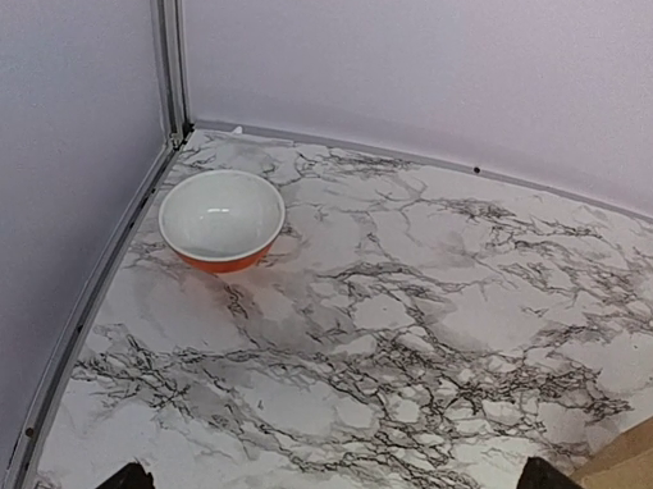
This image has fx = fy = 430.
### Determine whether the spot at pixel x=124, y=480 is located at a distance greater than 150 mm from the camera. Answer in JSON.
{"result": false}

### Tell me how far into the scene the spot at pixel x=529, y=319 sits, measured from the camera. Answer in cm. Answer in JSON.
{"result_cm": 41.5}

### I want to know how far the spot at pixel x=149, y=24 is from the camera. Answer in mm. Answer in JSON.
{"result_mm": 456}

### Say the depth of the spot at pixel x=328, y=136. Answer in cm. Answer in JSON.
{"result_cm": 59.5}

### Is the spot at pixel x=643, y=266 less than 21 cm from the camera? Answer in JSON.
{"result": false}

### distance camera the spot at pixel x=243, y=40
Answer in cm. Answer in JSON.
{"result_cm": 50.4}

